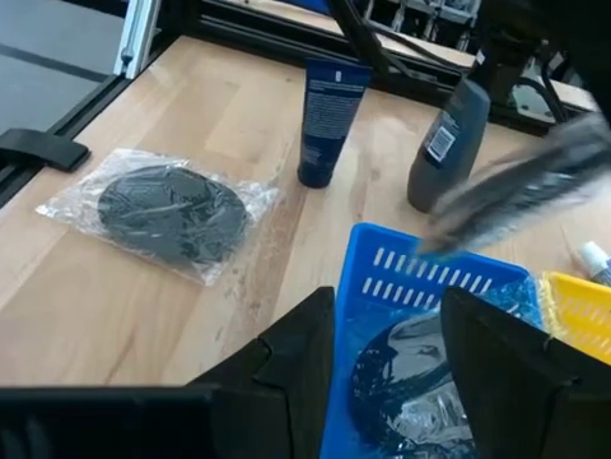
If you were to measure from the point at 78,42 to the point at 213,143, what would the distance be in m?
2.054

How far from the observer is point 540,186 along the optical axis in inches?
4.96

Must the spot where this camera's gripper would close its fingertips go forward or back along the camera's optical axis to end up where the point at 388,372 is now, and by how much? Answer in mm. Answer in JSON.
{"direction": "forward", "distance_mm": 95}

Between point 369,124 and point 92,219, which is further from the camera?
point 369,124

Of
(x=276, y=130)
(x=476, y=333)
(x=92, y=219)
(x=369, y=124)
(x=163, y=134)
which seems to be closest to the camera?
(x=476, y=333)

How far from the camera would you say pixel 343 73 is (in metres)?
0.274

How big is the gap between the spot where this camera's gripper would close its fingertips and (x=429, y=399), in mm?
103

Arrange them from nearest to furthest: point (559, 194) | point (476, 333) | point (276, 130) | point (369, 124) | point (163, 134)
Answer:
point (476, 333) → point (559, 194) → point (163, 134) → point (276, 130) → point (369, 124)

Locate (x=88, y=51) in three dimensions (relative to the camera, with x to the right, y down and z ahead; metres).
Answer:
(-0.977, -0.806, 1.959)

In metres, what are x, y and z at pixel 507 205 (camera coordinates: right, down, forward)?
(0.067, -0.008, 0.131)

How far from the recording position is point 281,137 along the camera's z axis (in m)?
0.379

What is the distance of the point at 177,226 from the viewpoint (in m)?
0.283

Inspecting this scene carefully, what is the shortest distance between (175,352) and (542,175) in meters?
0.202

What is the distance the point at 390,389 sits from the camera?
0.197 metres

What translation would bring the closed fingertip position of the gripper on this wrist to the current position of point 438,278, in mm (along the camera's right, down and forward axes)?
(61, 12, 141)

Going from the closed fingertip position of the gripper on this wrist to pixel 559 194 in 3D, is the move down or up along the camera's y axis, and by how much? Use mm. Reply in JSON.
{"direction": "up", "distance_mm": 30}

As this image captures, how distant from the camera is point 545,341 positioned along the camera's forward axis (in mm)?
68

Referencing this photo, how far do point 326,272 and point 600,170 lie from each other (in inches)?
7.46

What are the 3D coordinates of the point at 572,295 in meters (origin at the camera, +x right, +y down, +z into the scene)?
(0.168, 0.041, 0.242)

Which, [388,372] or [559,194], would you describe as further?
[388,372]

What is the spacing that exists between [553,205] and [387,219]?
203mm

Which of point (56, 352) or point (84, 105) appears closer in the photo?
point (56, 352)

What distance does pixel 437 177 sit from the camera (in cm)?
31.0

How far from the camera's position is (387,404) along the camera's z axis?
0.638ft

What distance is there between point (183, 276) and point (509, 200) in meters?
0.201

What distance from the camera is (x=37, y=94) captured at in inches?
66.39

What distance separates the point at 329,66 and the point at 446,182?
12.4 centimetres
